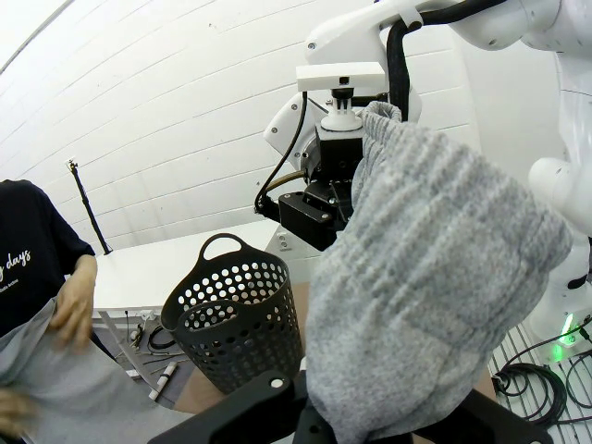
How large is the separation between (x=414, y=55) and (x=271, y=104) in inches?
29.78

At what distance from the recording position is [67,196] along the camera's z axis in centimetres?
197.3

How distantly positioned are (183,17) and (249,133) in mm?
738

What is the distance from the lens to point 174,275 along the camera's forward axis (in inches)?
45.59

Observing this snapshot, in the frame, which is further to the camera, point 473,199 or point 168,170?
point 168,170

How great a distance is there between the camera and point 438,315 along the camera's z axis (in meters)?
0.070

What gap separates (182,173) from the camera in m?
1.794

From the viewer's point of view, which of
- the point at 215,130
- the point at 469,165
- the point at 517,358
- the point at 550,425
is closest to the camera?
the point at 469,165

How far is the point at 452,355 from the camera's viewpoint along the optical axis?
0.232ft

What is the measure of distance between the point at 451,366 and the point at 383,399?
0.061ft

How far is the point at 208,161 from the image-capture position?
69.10 inches

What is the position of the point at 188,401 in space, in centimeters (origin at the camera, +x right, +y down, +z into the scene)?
(-20.8, 34.2, 57.0)

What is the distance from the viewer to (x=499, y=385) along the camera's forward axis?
52.6 centimetres

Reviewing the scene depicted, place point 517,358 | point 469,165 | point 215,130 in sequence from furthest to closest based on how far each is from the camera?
point 215,130
point 517,358
point 469,165

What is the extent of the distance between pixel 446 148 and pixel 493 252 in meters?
0.025

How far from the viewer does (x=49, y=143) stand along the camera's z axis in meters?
1.822

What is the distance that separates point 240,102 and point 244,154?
28.0 centimetres

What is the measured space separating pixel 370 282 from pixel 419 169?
0.029 meters

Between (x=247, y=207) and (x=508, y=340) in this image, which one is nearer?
(x=508, y=340)

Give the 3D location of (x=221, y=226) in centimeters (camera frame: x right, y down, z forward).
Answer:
(-42.1, -0.3, 189.1)

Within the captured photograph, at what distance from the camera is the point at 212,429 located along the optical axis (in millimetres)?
74

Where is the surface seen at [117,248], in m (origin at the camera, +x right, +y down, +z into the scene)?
(-1.213, 0.149, 2.078)

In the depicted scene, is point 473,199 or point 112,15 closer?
point 473,199
